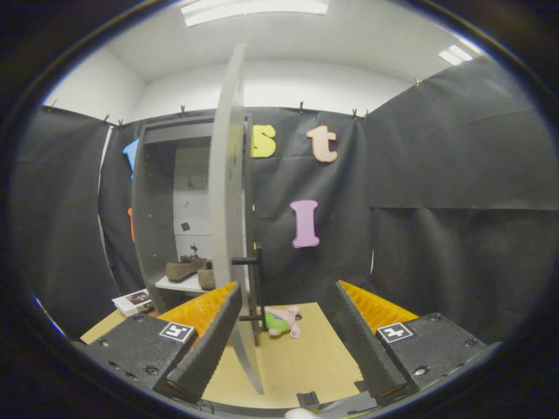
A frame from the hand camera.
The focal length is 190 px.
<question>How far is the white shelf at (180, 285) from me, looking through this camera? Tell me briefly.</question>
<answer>56.6 cm, roughly.</answer>
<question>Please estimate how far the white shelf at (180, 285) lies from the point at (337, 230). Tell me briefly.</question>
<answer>94.9 cm or so.</answer>
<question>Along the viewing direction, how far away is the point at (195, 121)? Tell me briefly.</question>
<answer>Estimated at 51.8 cm.</answer>
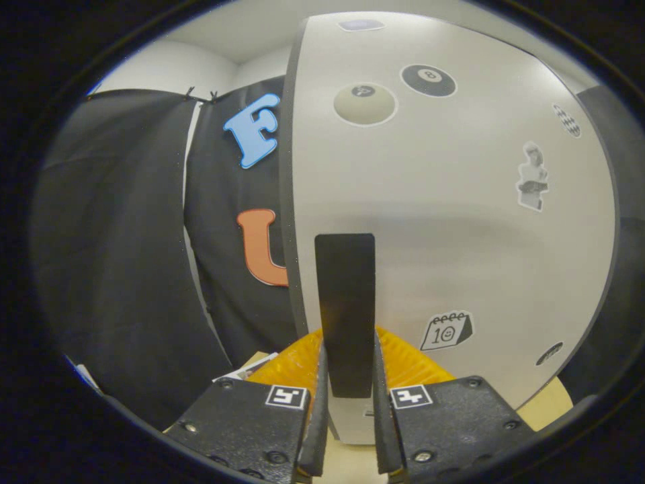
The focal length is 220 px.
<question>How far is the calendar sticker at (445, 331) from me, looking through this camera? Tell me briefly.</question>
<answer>14.2 cm, roughly.</answer>
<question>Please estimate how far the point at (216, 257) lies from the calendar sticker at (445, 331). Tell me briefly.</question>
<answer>87.2 cm or so.</answer>
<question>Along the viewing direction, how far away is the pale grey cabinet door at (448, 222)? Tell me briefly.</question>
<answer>Estimated at 13.1 cm.</answer>
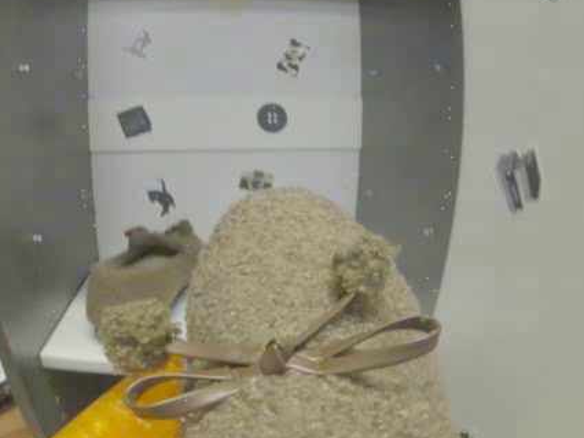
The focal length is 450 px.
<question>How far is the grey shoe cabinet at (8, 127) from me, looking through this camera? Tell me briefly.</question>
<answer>29.2 cm, roughly.</answer>
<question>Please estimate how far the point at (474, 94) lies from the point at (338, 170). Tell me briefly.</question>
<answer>31.5 cm or so.</answer>
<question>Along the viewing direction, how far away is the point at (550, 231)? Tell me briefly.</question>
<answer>Estimated at 23.0 cm.</answer>
